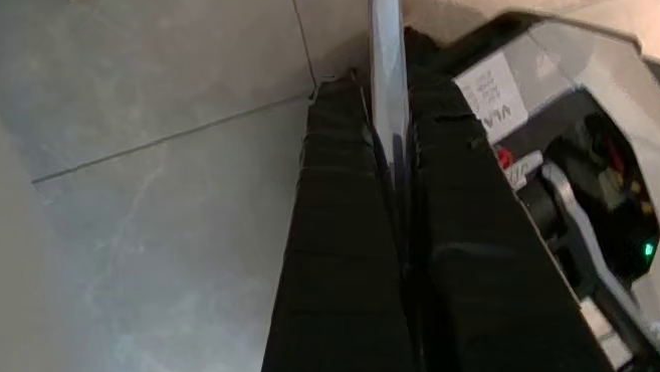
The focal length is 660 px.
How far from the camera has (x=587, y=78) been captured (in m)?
0.718

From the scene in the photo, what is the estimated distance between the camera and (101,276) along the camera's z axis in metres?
0.957

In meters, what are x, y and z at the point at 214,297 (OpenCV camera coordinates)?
(-0.180, 0.169, 1.029)

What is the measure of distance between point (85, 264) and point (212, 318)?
21.4 cm

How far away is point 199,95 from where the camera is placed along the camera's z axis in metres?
0.888

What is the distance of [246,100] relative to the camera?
91.4 centimetres

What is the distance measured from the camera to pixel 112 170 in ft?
2.932

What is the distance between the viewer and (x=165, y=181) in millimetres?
924

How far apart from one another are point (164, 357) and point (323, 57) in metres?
0.529

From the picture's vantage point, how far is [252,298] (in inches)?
41.43

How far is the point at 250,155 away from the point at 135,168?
160 mm

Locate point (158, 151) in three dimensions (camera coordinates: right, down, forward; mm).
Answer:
(-238, -49, 902)

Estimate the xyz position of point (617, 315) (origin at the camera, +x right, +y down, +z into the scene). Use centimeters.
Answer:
(36.2, 16.2, 84.1)

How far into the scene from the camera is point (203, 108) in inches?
35.36

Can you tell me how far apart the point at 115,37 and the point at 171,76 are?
0.088 m

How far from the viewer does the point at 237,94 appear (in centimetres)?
90.5

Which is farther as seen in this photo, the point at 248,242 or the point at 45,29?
the point at 248,242

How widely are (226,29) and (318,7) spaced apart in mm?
130

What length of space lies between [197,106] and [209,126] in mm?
34
